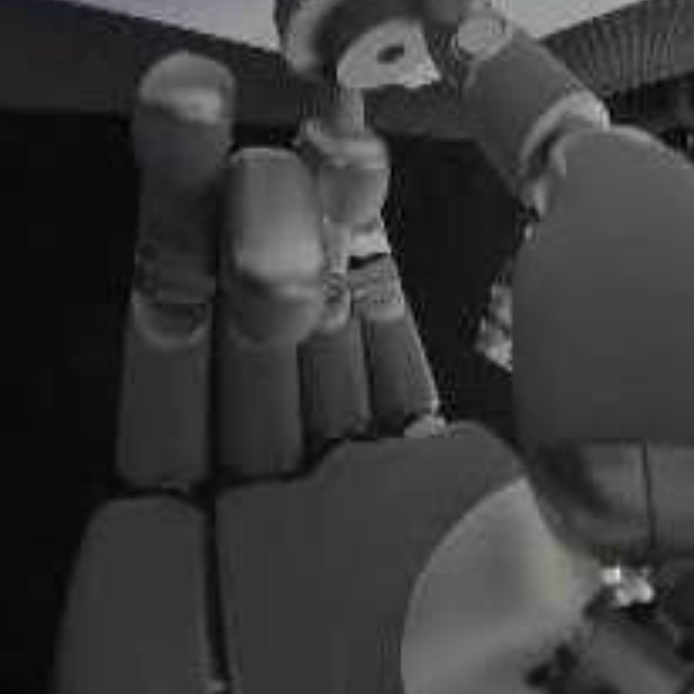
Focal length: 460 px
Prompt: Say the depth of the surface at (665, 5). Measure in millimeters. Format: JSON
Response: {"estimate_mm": 212}

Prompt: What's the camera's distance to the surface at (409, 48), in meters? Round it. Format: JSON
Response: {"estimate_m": 0.12}

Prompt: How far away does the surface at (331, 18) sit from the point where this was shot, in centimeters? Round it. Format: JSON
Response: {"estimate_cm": 11}

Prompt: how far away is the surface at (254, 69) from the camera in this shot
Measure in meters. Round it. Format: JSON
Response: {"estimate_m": 0.22}

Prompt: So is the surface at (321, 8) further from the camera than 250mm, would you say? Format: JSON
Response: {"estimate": false}

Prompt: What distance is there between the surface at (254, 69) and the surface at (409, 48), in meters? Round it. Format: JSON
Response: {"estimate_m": 0.13}

